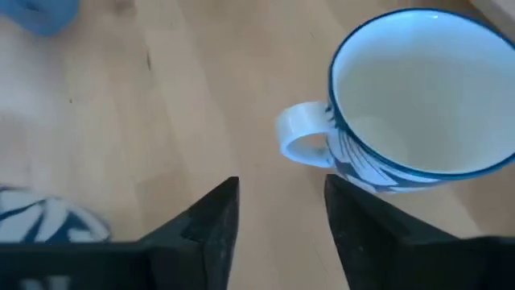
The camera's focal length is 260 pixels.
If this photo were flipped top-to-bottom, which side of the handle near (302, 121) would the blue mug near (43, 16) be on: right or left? Left
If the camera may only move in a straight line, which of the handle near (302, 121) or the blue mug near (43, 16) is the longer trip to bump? The blue mug
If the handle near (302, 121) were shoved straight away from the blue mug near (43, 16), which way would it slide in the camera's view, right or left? Right
